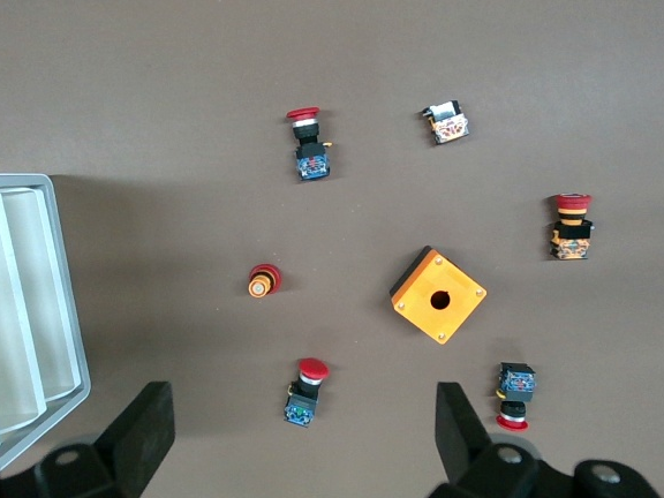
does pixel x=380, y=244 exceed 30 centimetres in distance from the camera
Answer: Yep
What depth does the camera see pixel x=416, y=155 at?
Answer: 51.9 centimetres
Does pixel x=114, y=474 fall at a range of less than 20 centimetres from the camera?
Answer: Yep
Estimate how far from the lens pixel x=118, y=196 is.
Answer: 54.1 centimetres
